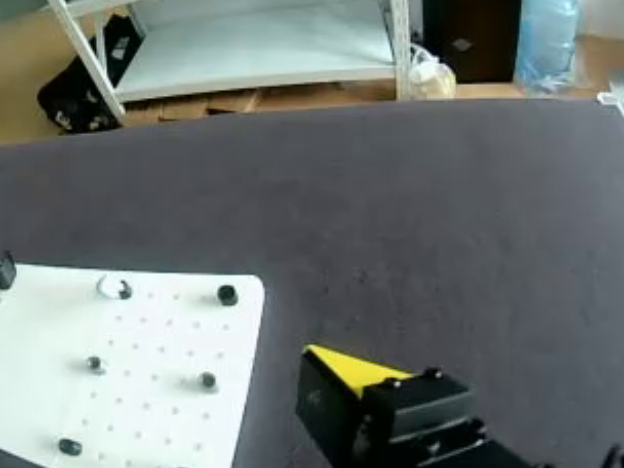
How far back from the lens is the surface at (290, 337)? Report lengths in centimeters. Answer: It's about 27.7cm away.
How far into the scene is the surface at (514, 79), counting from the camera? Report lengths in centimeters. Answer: About 149.7cm.
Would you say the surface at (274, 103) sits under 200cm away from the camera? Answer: yes
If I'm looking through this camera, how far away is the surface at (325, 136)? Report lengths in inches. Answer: Depth: 15.0in.
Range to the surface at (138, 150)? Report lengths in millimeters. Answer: Somewhere near 399mm.
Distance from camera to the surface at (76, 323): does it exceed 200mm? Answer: yes
